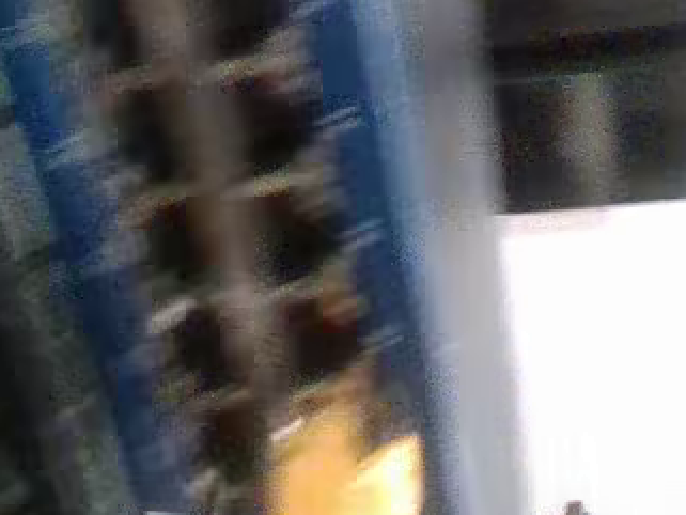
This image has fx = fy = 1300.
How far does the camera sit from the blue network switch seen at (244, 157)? Estimated at 5.8 inches.
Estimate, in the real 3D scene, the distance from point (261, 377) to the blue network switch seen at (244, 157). The distance is about 1.1 inches.
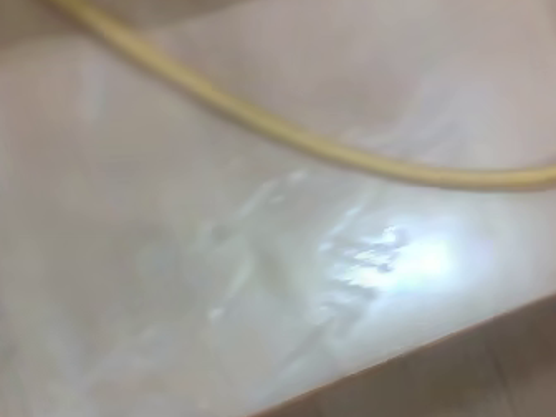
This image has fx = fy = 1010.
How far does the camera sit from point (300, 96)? Estimated at 14.0 inches.
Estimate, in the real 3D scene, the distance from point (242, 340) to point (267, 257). The distance is about 1.2 inches.
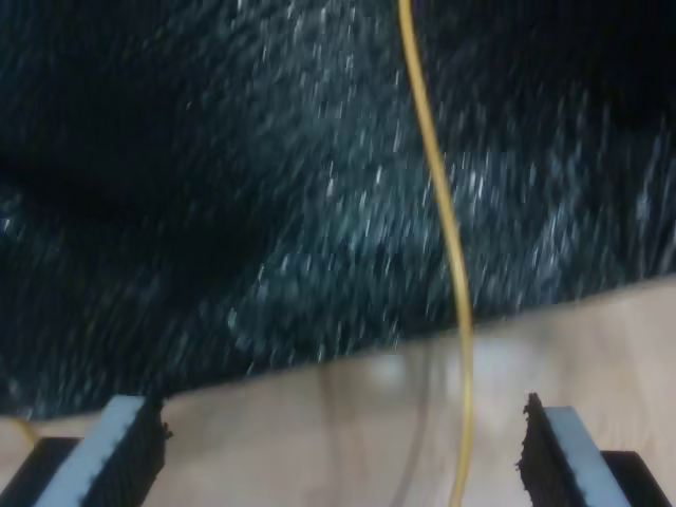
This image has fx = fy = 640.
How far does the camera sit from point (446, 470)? Estimated at 14.6 inches.
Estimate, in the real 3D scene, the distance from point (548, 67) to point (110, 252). The distance is about 9.9 inches.
